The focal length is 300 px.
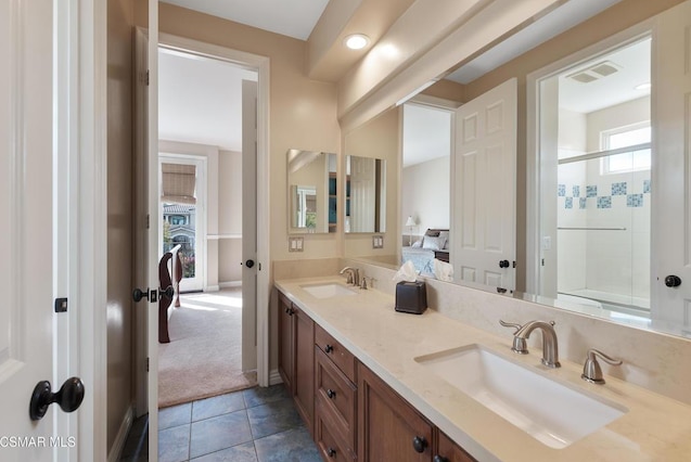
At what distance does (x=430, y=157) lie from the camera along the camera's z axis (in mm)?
1708

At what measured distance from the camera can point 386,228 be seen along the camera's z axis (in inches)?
84.8

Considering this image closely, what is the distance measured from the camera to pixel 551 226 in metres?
1.12

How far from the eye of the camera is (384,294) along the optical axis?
1.98 metres

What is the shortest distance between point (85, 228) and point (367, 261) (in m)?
1.66

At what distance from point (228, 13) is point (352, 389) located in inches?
98.3

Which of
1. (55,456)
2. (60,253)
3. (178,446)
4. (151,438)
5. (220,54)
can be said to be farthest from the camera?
(220,54)

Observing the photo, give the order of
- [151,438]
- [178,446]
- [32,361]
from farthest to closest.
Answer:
[178,446] → [151,438] → [32,361]

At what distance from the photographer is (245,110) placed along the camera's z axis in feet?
8.12

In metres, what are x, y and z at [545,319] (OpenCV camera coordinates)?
(0.71, 0.31, 1.07)

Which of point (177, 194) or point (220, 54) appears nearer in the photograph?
point (220, 54)

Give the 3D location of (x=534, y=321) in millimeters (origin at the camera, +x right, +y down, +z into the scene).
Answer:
(651, 312, 1038)

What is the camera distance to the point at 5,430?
53cm

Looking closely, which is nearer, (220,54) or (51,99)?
(51,99)

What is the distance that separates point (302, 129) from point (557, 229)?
1.94 metres

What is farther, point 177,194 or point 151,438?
point 177,194

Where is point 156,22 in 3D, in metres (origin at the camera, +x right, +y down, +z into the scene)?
(-0.83, -0.92, 1.32)

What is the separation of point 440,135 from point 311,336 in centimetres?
130

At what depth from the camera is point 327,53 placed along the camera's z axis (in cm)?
208

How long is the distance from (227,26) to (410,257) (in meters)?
2.10

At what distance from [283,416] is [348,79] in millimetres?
2478

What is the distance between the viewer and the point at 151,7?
1.30m

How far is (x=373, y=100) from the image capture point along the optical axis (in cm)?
214
